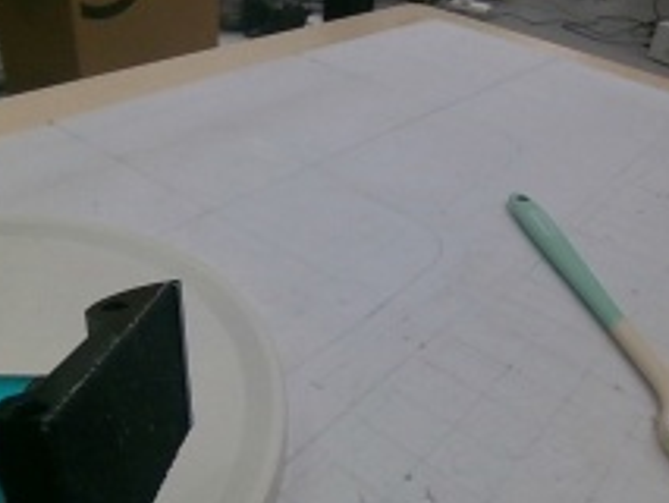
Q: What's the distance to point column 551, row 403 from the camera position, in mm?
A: 235 mm
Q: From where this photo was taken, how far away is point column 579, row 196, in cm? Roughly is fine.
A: 37 cm
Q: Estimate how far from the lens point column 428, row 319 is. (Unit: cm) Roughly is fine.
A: 27 cm
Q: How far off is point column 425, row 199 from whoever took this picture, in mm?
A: 351 mm
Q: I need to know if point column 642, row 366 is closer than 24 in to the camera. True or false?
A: true
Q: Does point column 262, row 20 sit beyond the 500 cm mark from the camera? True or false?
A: false
